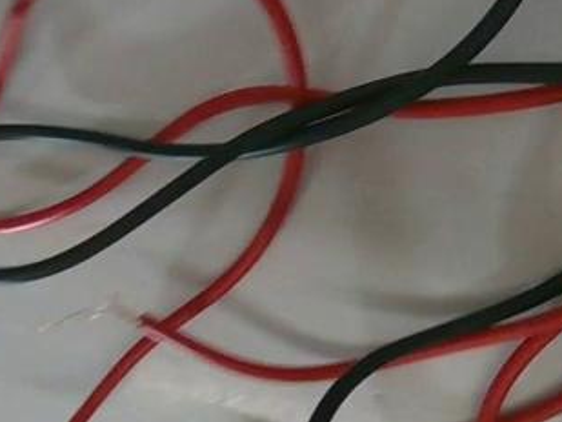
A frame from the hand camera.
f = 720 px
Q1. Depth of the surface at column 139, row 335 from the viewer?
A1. 148 mm

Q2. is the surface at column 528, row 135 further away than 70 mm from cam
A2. yep

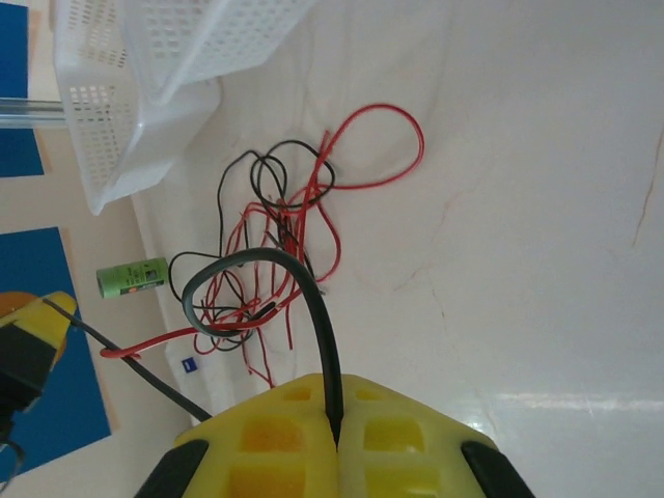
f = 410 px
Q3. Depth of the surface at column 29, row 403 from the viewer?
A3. 307 mm

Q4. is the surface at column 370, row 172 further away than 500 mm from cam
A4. nope

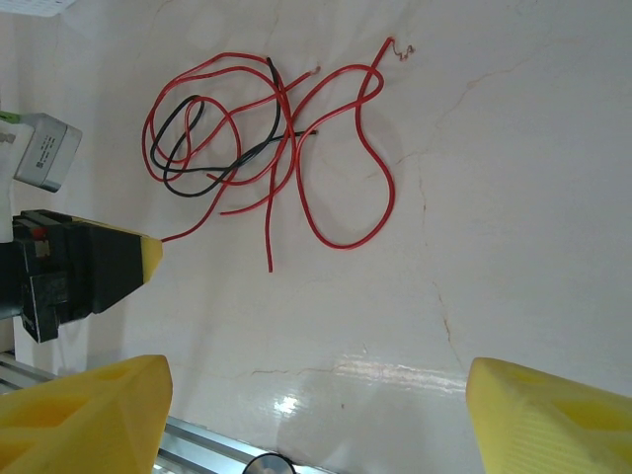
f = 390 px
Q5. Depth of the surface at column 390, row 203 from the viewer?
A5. 253 mm

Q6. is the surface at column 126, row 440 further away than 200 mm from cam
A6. nope

